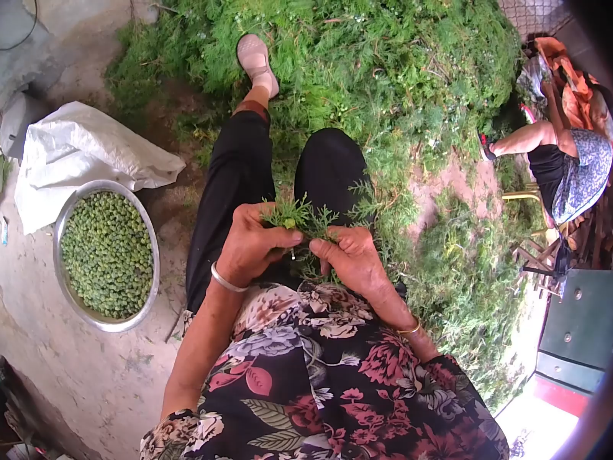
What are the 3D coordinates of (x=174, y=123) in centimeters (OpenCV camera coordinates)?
(-45.3, -37.2, 66.6)

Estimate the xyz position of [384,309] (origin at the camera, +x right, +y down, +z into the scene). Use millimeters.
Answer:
(105, 105, 289)

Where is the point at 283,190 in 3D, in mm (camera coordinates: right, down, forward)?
(-70, -123, 721)

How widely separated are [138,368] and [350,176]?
983 mm

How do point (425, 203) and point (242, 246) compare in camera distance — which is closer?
point (242, 246)

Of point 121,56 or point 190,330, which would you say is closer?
point 190,330

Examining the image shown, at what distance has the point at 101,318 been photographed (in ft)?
1.611

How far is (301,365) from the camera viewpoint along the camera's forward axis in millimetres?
197

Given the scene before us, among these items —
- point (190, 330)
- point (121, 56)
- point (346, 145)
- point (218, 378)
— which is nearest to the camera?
point (218, 378)

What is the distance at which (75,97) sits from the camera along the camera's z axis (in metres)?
0.525

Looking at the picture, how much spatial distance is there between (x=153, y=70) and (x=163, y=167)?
443 millimetres

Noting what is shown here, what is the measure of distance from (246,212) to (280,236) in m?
0.053

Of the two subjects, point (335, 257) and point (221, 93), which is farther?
point (221, 93)

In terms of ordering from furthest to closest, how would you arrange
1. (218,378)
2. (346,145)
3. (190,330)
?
1. (346,145)
2. (190,330)
3. (218,378)

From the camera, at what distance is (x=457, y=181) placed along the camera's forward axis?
0.860 meters

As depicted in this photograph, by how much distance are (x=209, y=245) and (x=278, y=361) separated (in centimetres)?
21.6

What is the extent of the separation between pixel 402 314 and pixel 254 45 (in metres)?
0.752

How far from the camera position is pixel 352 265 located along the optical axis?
0.883 ft

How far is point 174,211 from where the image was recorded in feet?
2.191

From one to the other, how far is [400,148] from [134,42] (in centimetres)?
110.3

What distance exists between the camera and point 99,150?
43.4cm

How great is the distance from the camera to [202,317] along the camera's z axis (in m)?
0.270

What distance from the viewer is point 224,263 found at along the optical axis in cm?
27.8
